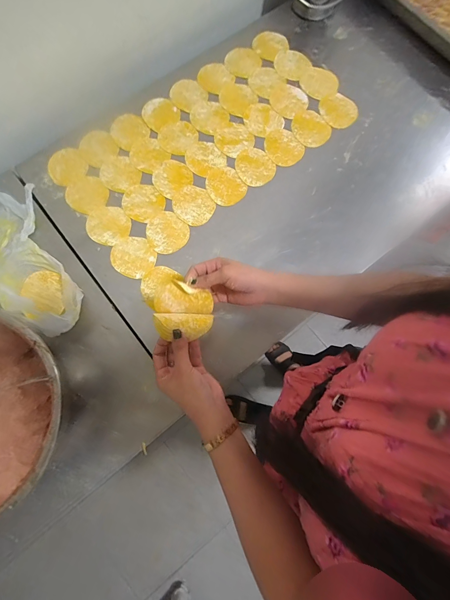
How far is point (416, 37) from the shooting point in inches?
25.93

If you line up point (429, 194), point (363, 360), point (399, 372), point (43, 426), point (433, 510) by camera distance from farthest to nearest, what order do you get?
point (429, 194) → point (43, 426) → point (363, 360) → point (399, 372) → point (433, 510)

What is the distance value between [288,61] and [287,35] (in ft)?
0.229

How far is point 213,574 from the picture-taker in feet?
3.641

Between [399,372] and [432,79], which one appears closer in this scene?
[399,372]

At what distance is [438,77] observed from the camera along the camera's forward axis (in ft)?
2.119

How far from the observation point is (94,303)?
0.545 m

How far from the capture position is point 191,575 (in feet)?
3.656

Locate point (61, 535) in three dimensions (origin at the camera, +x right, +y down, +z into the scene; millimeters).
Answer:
(-583, 839, 1061)

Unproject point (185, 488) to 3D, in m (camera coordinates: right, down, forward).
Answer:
(-0.157, 0.744, 1.178)

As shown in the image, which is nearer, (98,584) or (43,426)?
(43,426)

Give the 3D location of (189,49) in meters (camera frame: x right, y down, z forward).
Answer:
(-0.082, -0.578, 0.688)

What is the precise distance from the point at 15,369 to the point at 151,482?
0.924 metres

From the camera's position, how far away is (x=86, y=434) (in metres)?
0.502

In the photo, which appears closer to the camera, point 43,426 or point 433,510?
point 433,510

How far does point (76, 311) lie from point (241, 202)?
0.366 m

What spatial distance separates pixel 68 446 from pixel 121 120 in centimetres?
62.8

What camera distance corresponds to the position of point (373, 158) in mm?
621

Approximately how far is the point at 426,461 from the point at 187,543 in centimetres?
129.0

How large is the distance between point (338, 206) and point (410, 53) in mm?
404

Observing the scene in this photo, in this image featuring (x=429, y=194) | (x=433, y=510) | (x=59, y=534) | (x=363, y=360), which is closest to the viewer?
(x=433, y=510)

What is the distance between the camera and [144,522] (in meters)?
1.121

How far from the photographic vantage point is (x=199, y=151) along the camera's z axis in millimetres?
621
